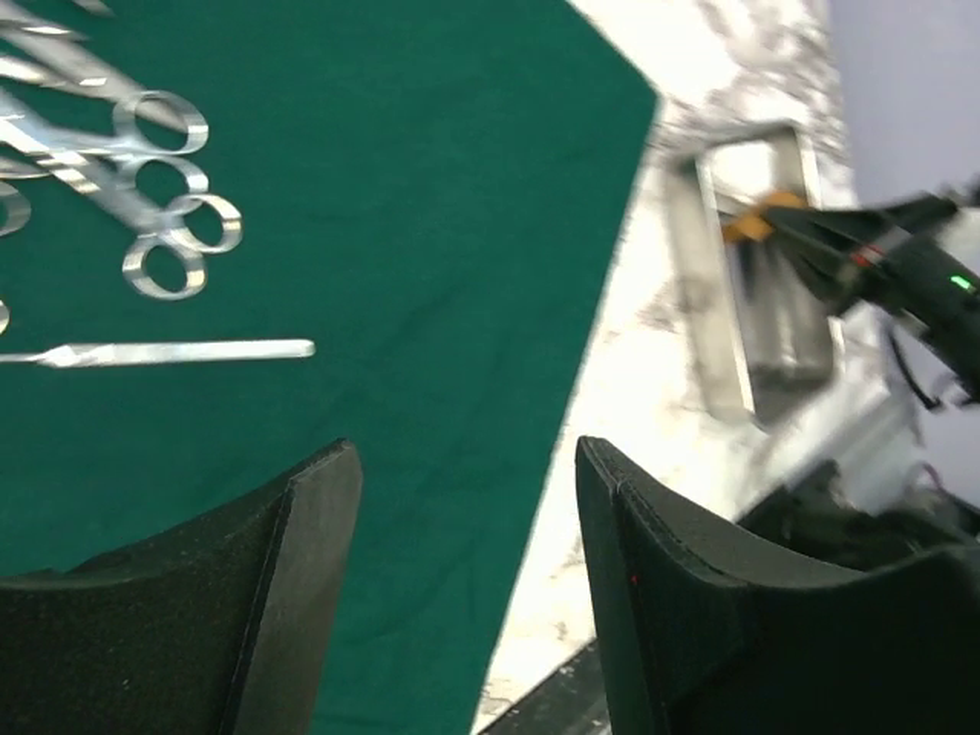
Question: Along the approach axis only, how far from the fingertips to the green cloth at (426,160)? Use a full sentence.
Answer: Ignoring sideways offset, the green cloth at (426,160) is ahead of the fingertips along the approach axis by 0.235 m.

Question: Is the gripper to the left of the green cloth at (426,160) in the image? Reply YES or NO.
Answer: NO

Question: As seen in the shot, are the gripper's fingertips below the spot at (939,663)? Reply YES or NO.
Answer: NO.

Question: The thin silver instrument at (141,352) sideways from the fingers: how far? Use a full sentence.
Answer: To be in line with the thin silver instrument at (141,352), the fingertips should slide 0.147 m left.

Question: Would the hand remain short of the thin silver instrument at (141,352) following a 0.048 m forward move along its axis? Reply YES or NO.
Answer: YES

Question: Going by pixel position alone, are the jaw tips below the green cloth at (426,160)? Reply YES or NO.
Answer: YES.

